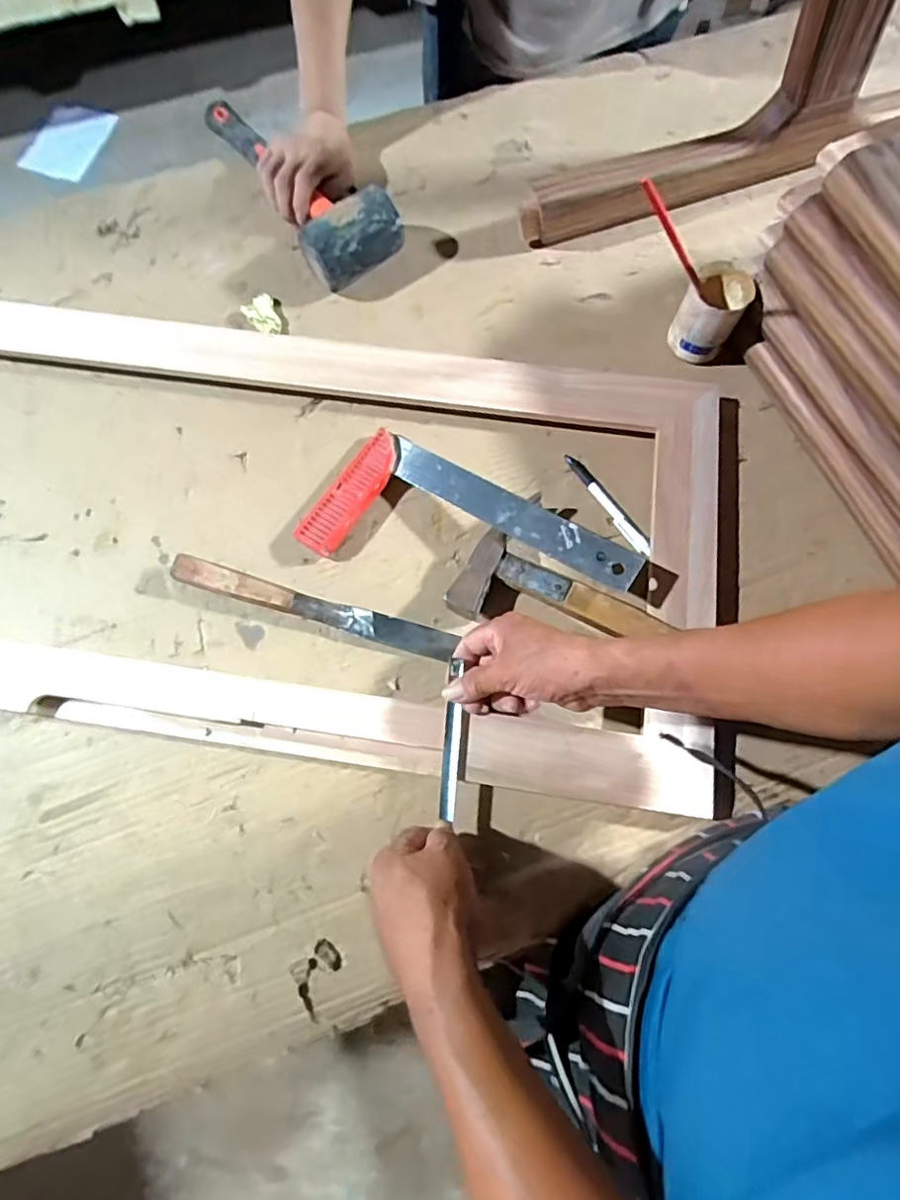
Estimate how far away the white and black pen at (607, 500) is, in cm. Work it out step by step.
Edges: (567, 455), (650, 557)
True size parallel to the image plane ≈ 13.3 cm
Size in pixels = √((650 − 567)² + (557 − 455)²) = 132 px
Focal length ≈ 580 px
Distance from the camera = focal length × true size / size in pixels = 580 × 13.3 / 132 = 58.4 cm
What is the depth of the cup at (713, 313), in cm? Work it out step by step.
Edges: (738, 268), (677, 358)
True size parallel to the image plane ≈ 11.5 cm
Size in pixels = √((738 − 677)² + (358 − 268)²) = 109 px
Distance from the camera = focal length × true size / size in pixels = 580 × 11.5 / 109 = 61.2 cm
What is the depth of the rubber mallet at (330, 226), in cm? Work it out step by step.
Edges: (217, 100), (353, 284)
True size parallel to the image plane ≈ 26.5 cm
Size in pixels = √((353 − 217)² + (284 − 100)²) = 229 px
Distance from the camera = focal length × true size / size in pixels = 580 × 26.5 / 229 = 67.1 cm
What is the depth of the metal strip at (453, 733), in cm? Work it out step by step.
Edges: (460, 661), (447, 825)
True size parallel to the image plane ≈ 14.2 cm
Size in pixels = √((460 − 447)² + (825 − 661)²) = 165 px
Distance from the camera = focal length × true size / size in pixels = 580 × 14.2 / 165 = 49.9 cm
